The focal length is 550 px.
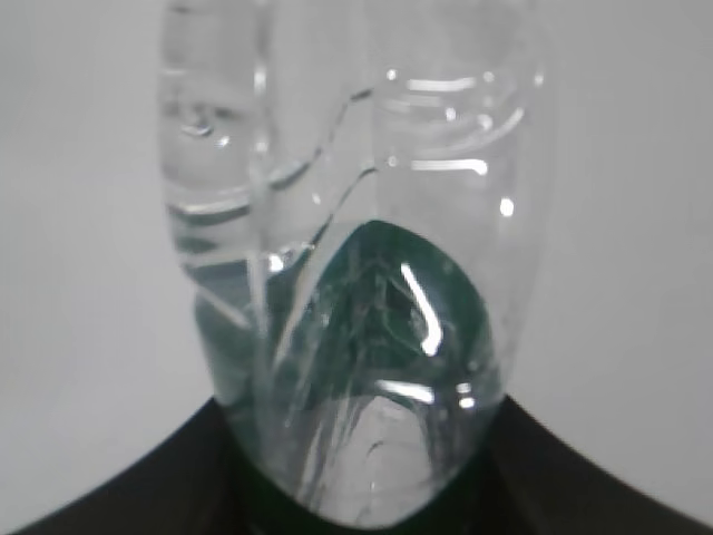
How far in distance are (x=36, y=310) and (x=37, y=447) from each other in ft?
0.241

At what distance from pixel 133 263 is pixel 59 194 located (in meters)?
0.077

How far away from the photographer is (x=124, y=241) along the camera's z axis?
344 mm

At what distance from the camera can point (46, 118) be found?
0.910 ft

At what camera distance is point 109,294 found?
0.337 meters

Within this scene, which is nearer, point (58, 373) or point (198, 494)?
point (198, 494)

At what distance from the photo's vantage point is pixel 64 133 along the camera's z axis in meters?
0.290

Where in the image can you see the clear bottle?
(357, 256)

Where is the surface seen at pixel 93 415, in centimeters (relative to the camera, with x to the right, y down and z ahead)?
(-16.0, 10.1, 33.2)

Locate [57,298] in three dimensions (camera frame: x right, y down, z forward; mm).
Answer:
(-161, 27, 295)

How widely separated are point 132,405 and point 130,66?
0.722ft

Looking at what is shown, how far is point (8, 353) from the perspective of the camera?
0.265 meters

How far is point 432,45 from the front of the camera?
33.5 cm

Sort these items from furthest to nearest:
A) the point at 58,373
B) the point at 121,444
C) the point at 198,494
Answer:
the point at 121,444 → the point at 58,373 → the point at 198,494

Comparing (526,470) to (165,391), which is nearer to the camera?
(526,470)

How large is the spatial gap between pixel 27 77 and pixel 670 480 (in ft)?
1.377

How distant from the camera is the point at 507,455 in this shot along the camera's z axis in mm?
75

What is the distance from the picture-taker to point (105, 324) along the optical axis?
0.336 metres
